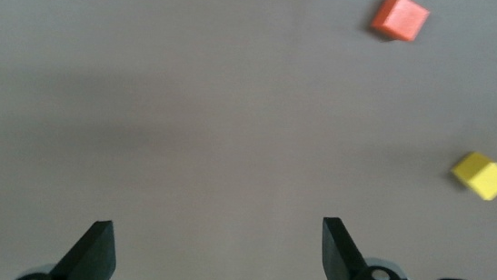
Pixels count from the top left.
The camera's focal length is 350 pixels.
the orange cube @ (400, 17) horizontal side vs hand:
right
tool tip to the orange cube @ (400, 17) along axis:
0.35 m
